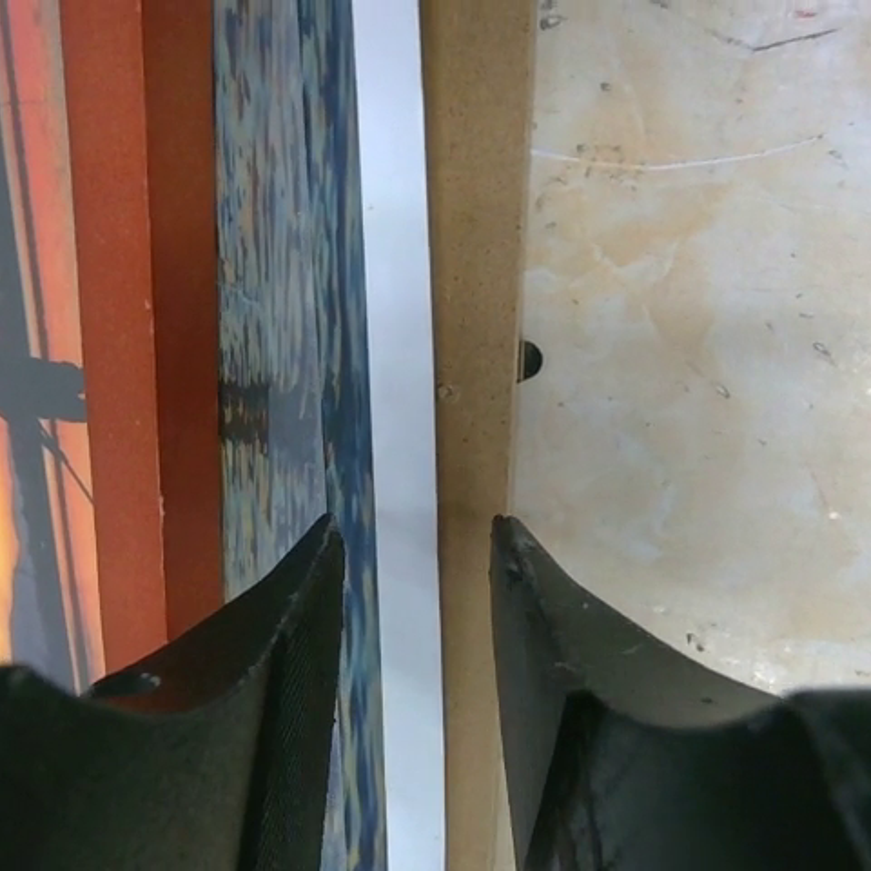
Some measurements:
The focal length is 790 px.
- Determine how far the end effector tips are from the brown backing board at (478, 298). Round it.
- 2 in
